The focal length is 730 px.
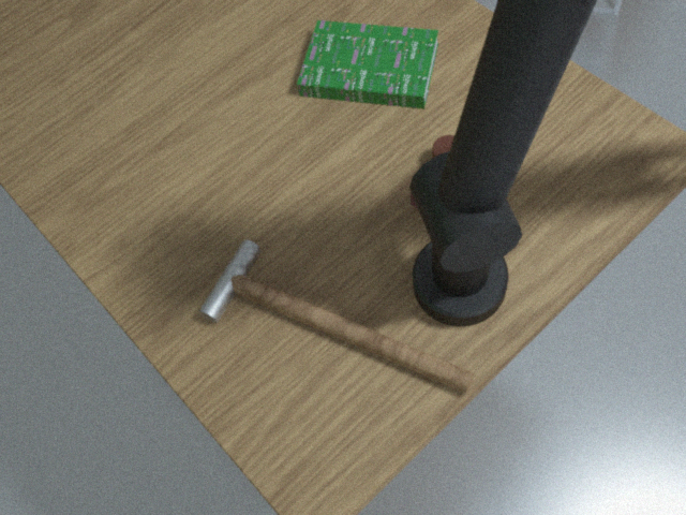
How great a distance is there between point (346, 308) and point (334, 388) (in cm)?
10.4

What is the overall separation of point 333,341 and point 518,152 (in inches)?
14.14

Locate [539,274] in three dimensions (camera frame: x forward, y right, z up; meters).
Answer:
(0.902, 0.242, -0.020)

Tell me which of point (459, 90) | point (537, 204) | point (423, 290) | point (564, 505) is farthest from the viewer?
point (564, 505)

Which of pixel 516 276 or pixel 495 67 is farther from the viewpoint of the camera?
pixel 516 276

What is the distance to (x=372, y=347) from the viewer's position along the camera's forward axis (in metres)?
0.858

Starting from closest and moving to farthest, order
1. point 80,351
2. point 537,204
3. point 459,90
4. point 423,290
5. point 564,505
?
point 423,290, point 537,204, point 459,90, point 564,505, point 80,351

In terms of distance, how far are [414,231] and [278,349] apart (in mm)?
232

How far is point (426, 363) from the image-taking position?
0.837m

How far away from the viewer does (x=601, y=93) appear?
1022mm

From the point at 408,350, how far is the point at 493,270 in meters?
0.140

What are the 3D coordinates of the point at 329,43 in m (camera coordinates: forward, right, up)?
(1.087, -0.020, 0.317)

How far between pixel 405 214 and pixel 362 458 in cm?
32.2

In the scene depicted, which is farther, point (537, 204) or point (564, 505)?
point (564, 505)

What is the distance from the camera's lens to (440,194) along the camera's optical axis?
2.371ft

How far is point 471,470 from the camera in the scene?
1.490 meters

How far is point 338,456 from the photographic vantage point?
82.3 cm

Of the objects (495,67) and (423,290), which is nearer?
(495,67)

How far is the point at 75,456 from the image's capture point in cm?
159.5

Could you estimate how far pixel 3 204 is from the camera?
194.6 cm

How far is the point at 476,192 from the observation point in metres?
0.675

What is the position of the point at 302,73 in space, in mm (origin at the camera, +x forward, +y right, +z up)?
(1065, -58, 267)

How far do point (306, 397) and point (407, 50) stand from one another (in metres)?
0.524
